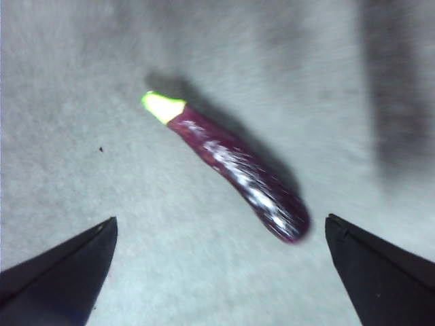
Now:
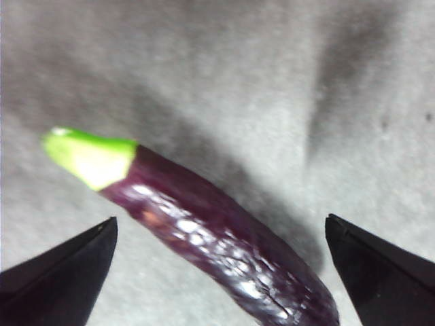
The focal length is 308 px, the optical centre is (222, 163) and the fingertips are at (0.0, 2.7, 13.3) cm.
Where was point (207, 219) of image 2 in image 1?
[222, 141]
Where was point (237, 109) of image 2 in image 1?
[236, 88]
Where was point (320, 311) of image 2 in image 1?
[294, 203]
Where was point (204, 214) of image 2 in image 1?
[220, 138]
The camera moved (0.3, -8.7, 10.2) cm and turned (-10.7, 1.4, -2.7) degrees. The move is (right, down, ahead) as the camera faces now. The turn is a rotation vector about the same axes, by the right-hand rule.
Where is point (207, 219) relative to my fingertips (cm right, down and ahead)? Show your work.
Match in image 1: (222, 141)
Lens distortion: small
With the camera's turn undone = (222, 141) rotated by (10.7, -1.4, 2.7) degrees = (217, 82)
Disparity in y = 82 - 219 = -137 px
Pixels from centre = 82 - 163 = -81 px
Depth = (focal length * move down - pixels from centre * move ahead) / disparity = (308 * (-8.7) - (-81) * 10.2) / (-137) = (-2679.6 - (-826.2)) / (-137) = -1853.4 / (-137) = 13.5 cm
Right of the camera = (x - centre x) * depth / focal length = (207 - 222) * 13.5 / 308 = -0.7 cm
Down from the camera = (y - centre y) * depth / focal length = (219 - 163) * 13.5 / 308 = 2.5 cm
Offset = (right, down, depth) - fingertips = (-0.7, 2.5, 13.5) - (0.0, 2.7, 13.3) = (-0.7, -0.2, 0.2) cm
Between the fingers? yes
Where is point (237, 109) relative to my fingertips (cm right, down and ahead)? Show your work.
Match in image 1: (236, 88)
Lens distortion: small
With the camera's turn undone = (236, 88) rotated by (10.7, -1.4, 2.7) degrees = (234, 24)
Disparity in y = 24 - 109 = -85 px
Pixels from centre = 24 - 163 = -139 px
Depth = (focal length * move down - pixels from centre * move ahead) / disparity = (308 * (-8.7) - (-139) * 10.2) / (-85) = (-2679.6 - (-1417.8)) / (-85) = -1261.8 / (-85) = 14.8 cm
Right of the camera = (x - centre x) * depth / focal length = (237 - 222) * 14.8 / 308 = 0.7 cm
Down from the camera = (y - centre y) * depth / focal length = (109 - 163) * 14.8 / 308 = -2.6 cm
Offset = (right, down, depth) - fingertips = (0.7, -2.6, 14.8) - (0.0, 2.7, 13.3) = (0.7, -5.3, 1.5) cm
Between the fingers? no
